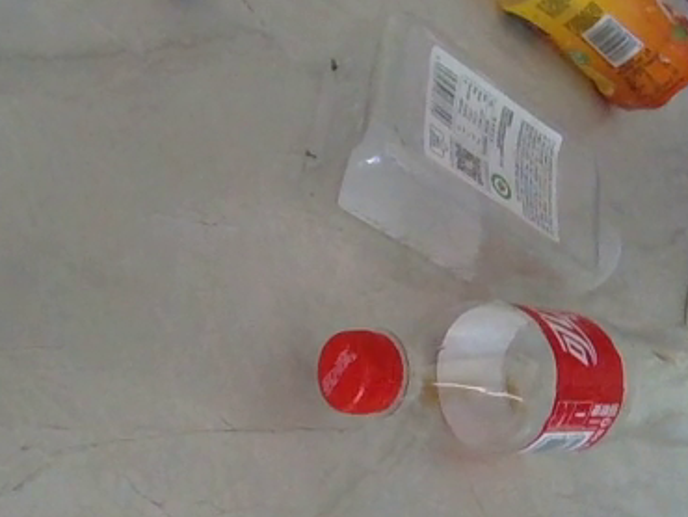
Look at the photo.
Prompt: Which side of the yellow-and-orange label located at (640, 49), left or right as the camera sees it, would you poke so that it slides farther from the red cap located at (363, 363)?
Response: left

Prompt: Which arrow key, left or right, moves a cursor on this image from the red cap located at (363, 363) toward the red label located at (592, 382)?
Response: right

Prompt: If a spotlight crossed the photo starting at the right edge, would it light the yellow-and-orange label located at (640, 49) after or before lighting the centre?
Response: before

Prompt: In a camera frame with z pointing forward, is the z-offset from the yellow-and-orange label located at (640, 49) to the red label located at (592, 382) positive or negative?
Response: negative

